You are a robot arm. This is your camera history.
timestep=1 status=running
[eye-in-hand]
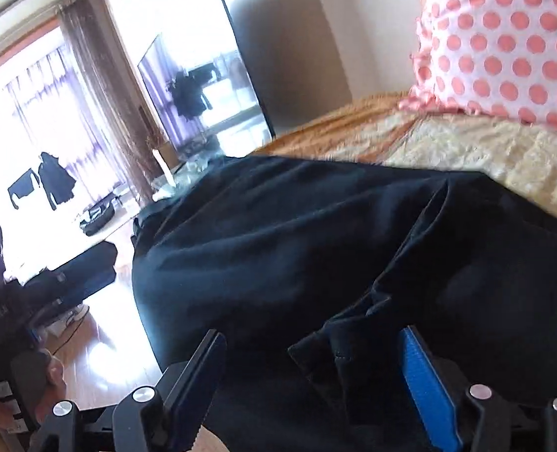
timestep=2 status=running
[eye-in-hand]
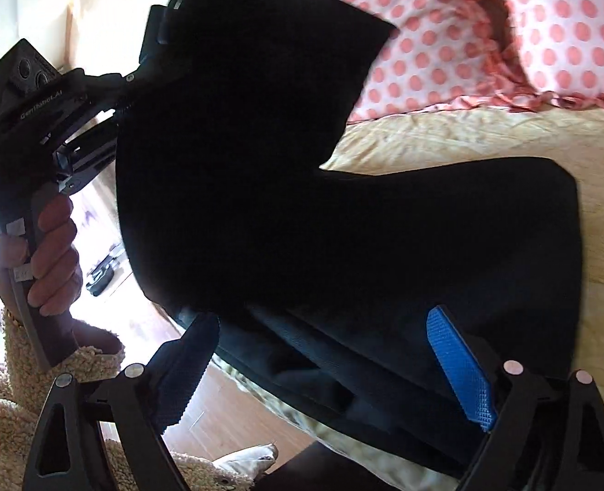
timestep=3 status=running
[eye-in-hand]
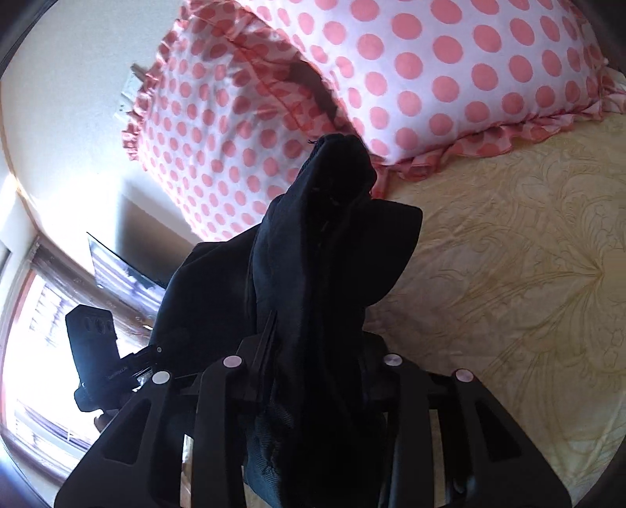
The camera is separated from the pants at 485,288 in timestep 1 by 5.1 inches.
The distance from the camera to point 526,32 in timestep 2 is 9.0 inches.
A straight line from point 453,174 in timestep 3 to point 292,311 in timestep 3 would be 8.1 inches long.
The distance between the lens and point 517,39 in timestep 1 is 9.7 inches.
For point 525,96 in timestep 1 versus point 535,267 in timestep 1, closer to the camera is point 535,267 in timestep 1.
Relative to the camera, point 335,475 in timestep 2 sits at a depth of 10.6 inches.
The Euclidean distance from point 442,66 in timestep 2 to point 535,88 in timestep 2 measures 6.4 inches.
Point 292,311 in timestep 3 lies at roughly 3.9 inches from the camera.
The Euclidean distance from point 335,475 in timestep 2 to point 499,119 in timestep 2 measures 20.3 inches.
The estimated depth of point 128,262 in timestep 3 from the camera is 31.2 inches.
